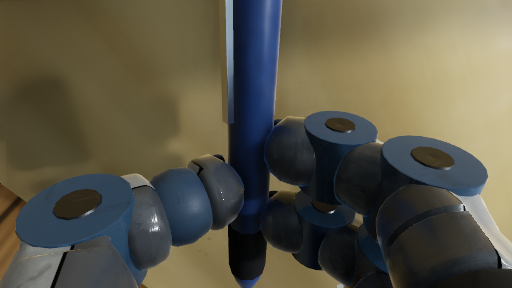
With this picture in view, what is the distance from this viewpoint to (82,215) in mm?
72

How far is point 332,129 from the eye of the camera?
0.280 ft

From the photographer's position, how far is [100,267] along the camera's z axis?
6.2cm

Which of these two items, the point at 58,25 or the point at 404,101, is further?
the point at 404,101

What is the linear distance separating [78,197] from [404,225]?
0.077 meters

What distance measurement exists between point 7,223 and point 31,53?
0.629 ft

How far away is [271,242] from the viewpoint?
105mm

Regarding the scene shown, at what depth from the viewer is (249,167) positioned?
0.322ft

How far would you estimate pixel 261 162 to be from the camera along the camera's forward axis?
0.323 ft

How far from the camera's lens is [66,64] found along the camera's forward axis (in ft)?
0.423

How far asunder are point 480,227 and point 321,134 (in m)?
0.040

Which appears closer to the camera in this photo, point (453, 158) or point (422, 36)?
point (453, 158)

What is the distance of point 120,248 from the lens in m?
0.074

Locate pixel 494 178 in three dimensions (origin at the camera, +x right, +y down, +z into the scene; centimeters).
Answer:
(13.5, 2.0, 17.1)

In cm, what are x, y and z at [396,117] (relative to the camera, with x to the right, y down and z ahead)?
(6.9, -1.3, 14.9)

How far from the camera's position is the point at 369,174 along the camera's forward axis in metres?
0.075

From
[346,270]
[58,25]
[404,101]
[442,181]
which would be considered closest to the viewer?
[442,181]

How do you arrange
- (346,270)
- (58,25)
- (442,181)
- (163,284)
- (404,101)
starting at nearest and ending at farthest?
1. (442,181)
2. (346,270)
3. (58,25)
4. (404,101)
5. (163,284)

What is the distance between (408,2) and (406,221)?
100 mm

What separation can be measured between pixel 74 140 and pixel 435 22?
172mm

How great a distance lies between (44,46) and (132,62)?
0.115 ft

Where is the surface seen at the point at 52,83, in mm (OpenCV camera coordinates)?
(-90, -27, 133)

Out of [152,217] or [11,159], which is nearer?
[152,217]
